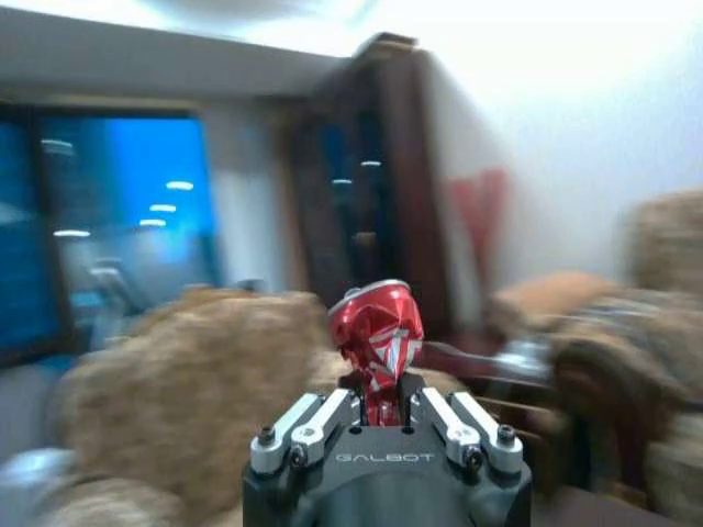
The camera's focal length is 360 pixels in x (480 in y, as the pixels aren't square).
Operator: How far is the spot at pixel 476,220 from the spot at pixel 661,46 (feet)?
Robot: 3 feet
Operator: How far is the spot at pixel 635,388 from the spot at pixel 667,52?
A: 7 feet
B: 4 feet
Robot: B
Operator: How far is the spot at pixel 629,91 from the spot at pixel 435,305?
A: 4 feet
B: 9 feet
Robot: A
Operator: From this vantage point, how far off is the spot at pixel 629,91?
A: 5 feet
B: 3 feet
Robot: A
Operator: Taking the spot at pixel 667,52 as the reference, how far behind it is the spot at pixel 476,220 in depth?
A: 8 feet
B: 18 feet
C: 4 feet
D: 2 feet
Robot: D
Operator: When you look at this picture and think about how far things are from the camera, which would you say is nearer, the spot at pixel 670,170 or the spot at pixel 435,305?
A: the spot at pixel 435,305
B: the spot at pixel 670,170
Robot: B
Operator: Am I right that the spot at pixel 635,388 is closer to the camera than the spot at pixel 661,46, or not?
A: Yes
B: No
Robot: A
